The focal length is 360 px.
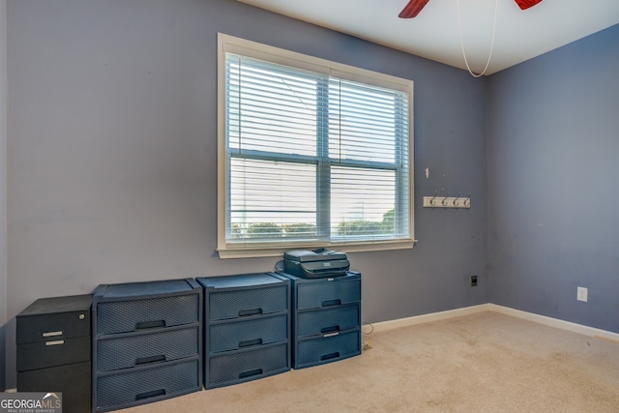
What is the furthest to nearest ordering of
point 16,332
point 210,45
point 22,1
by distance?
point 210,45 > point 22,1 > point 16,332

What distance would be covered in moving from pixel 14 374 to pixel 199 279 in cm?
109

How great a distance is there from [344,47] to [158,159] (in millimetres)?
1830

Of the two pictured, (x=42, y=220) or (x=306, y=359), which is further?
(x=306, y=359)

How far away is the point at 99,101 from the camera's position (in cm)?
219

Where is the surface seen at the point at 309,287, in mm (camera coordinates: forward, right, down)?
(2455, -3, 557)

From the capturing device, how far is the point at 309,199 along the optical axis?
2.90 meters

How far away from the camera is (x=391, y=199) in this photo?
11.0ft

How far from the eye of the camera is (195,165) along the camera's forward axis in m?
2.46

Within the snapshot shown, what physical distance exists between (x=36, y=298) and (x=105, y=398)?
2.29ft

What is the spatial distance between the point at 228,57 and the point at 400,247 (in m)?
2.18

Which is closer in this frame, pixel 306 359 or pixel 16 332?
pixel 16 332

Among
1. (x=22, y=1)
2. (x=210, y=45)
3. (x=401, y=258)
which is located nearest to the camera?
(x=22, y=1)

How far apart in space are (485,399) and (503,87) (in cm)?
319

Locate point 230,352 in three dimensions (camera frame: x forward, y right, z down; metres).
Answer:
(2.18, -0.48, 0.89)

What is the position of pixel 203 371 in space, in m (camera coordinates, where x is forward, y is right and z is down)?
(2.14, -0.63, 0.99)

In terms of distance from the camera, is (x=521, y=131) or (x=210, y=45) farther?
(x=521, y=131)

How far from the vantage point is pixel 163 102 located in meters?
2.37

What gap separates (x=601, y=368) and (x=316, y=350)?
76.0 inches

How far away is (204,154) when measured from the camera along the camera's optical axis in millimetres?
2490

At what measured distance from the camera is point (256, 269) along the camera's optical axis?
2676mm

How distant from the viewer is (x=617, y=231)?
293cm

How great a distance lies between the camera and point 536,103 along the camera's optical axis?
3.54 meters
